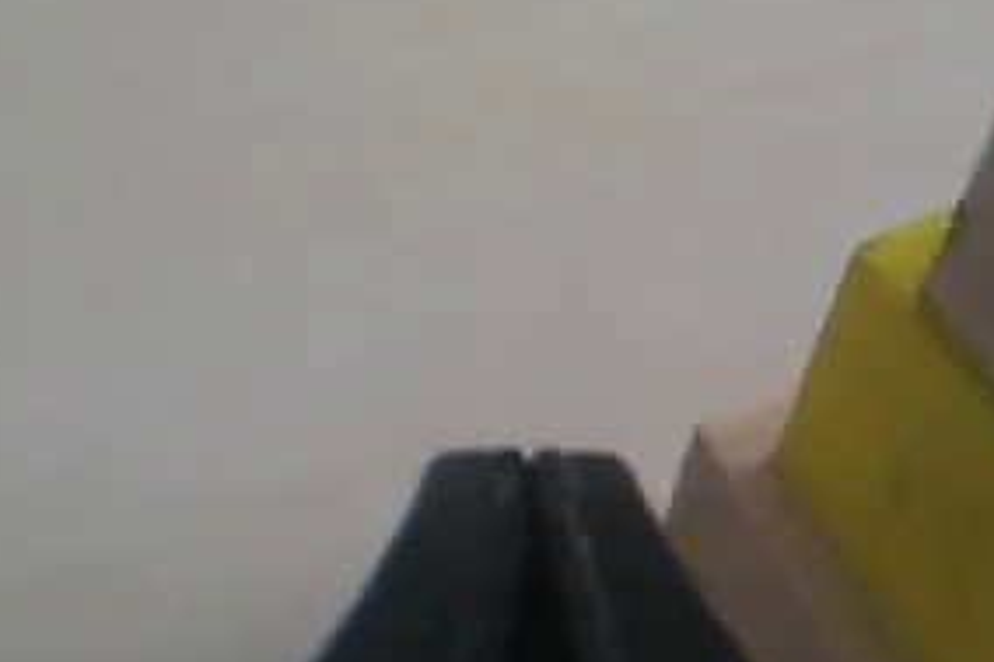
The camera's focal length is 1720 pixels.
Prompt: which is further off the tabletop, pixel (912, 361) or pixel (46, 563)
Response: pixel (912, 361)

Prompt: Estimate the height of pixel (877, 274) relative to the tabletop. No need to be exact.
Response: approx. 135 mm

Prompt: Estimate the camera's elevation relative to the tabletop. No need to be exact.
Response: approx. 319 mm

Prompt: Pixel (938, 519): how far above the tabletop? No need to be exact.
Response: approx. 110 mm

